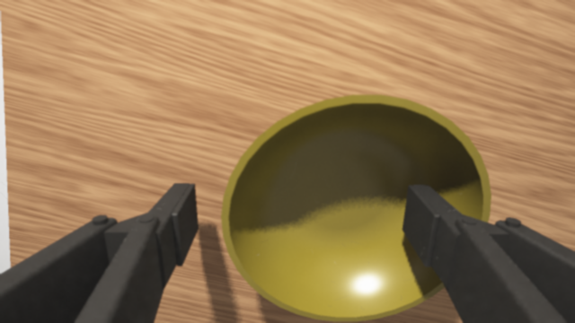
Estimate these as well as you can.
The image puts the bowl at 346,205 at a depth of 17 centimeters.
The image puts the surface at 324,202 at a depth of 17 centimeters.
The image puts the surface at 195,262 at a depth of 19 centimeters.
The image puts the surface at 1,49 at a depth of 15 centimeters.
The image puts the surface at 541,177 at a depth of 17 centimeters.
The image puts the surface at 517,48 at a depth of 14 centimeters.
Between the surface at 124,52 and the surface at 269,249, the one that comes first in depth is the surface at 124,52.
